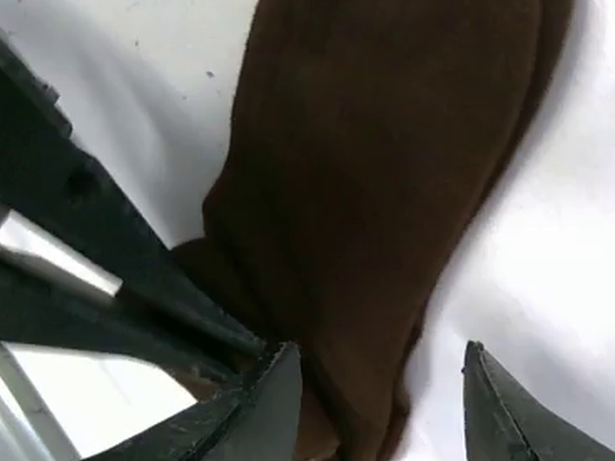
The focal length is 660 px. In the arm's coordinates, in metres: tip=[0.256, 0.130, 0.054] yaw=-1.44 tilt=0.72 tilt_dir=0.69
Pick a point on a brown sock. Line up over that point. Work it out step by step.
Brown sock: at (410, 24)
Spot straight below the gripper: (454, 304)
Gap right in the picture ≈ -0.012 m
Gap up in the picture ≈ 0.075 m
Picture right, in the arm's axes = (cos(yaw), sin(yaw)) = (cos(-1.44), sin(-1.44)) = (0.130, -0.991)
Picture up, in the arm's axes = (-sin(yaw), cos(yaw)) = (0.991, 0.130)
Move = gap right · picture right + gap up · picture up = -0.012 · (0.130, -0.991) + 0.075 · (0.991, 0.130) = (0.073, 0.022) m
New position = tip + move = (0.256, 0.130) + (0.073, 0.022) = (0.329, 0.152) m
Length of the move = √(0.073² + 0.022²) = 0.076 m
Lined up before the move (within 0.02 m)? 0.076 ≥ 0.02, so no
